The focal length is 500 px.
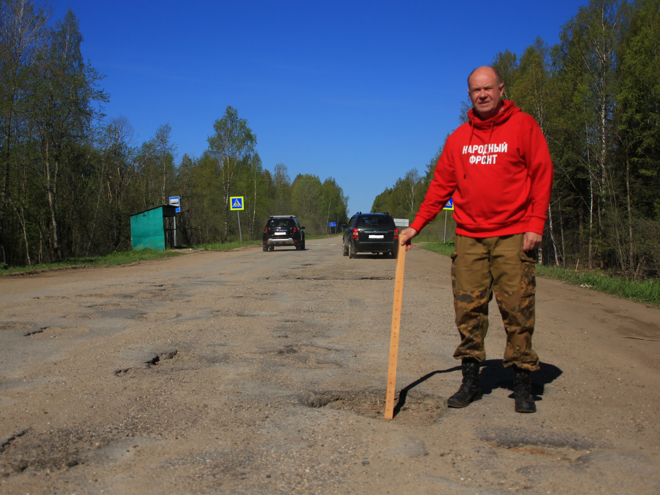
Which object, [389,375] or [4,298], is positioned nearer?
[389,375]

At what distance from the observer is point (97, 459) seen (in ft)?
7.87

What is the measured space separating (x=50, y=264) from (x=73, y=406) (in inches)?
582

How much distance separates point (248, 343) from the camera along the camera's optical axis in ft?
16.4

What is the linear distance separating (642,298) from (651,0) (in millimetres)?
23025

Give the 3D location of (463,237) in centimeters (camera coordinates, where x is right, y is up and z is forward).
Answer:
(88, 7, 336)

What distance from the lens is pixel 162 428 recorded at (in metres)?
2.79

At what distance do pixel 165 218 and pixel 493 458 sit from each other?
1077 inches

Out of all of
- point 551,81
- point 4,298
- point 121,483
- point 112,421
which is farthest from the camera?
point 551,81

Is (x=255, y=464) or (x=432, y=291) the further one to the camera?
(x=432, y=291)

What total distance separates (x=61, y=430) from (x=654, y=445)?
3.13 metres

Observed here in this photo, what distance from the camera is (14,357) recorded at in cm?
430

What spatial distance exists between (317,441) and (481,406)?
1215 millimetres

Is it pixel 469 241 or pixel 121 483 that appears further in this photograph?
pixel 469 241

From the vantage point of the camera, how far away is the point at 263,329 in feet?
18.9

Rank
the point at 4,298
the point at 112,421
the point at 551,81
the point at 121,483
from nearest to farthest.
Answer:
the point at 121,483 → the point at 112,421 → the point at 4,298 → the point at 551,81

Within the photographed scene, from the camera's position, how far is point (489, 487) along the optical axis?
2196mm

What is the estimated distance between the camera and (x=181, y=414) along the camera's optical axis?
9.90 ft

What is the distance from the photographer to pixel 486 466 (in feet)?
7.88

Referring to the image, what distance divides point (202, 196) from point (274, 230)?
94.7 feet

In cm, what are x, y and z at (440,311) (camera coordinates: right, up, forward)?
(155, -89, 713)

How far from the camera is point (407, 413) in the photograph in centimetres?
316

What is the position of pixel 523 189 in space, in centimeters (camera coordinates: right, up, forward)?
(122, 36, 320)
